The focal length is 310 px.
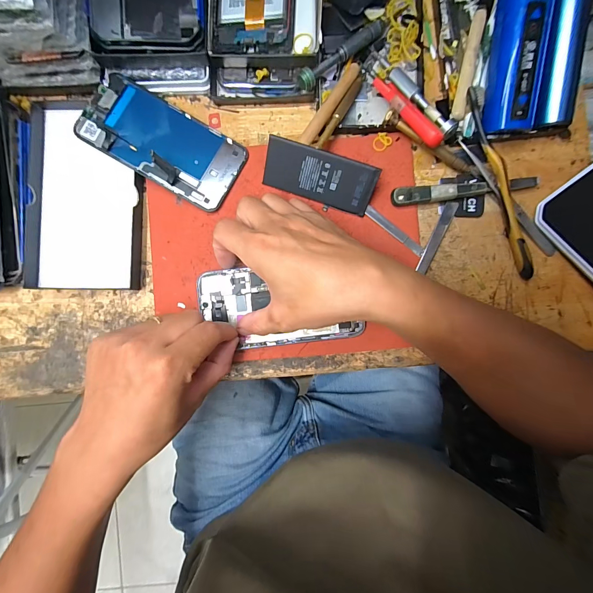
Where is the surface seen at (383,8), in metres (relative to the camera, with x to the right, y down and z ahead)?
(0.081, -0.267, 0.290)

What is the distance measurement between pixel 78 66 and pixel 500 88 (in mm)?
368

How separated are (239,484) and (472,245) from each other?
389 millimetres

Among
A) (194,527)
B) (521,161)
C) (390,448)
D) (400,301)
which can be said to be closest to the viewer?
(400,301)

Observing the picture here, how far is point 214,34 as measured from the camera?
27.8cm

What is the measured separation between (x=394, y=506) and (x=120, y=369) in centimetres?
26.7

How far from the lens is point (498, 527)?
24.0 cm

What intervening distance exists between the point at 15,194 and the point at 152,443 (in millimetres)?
265

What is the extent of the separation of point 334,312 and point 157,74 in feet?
0.913

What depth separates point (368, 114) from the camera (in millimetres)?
299

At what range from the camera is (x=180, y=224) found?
29.8 cm

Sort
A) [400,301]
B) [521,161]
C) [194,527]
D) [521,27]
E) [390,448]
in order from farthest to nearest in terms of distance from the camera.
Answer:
[194,527] > [390,448] > [521,161] > [521,27] > [400,301]

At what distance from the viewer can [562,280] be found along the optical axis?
0.957ft

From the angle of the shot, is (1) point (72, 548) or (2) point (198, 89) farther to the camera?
(2) point (198, 89)

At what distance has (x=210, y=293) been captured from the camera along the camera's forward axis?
29.0 centimetres

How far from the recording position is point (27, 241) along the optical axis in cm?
29.8

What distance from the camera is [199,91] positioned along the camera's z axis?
30.4 cm

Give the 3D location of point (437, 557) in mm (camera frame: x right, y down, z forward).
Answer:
(111, 205, 246)

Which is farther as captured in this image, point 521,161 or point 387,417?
point 387,417

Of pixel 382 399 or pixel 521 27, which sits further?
pixel 382 399

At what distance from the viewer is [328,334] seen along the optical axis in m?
0.291

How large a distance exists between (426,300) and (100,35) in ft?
1.132

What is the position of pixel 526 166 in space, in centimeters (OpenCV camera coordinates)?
(21.7, -12.2, 29.6)
